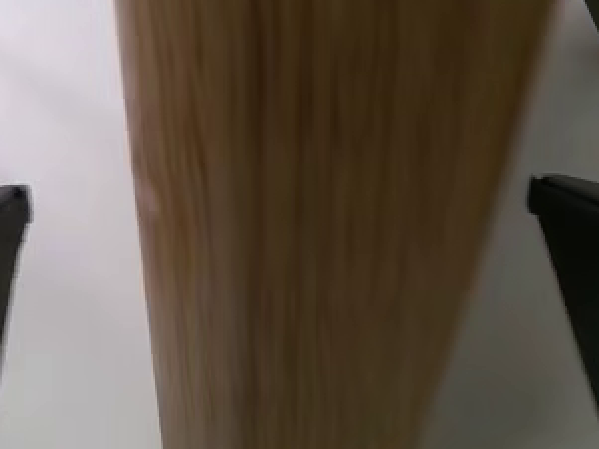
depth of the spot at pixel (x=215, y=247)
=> 8.8 centimetres or so.
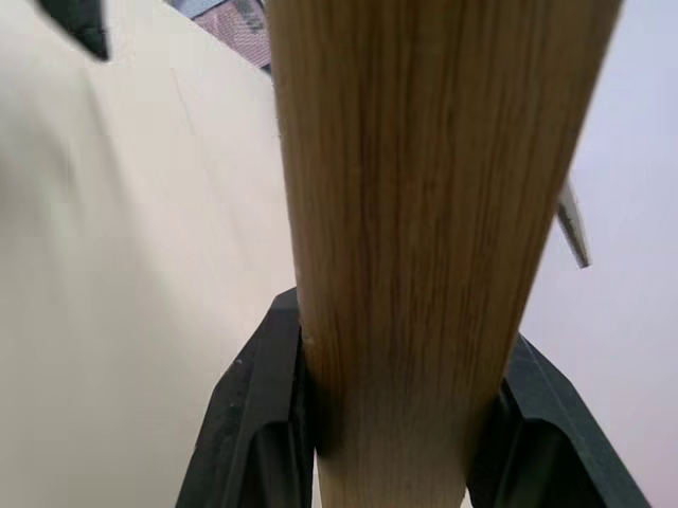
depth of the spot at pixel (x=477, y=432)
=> 6.4 centimetres or so.
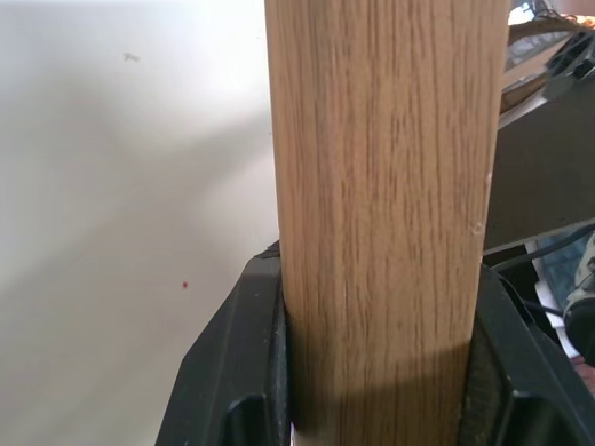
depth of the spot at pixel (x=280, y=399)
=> 6.0 centimetres or so.
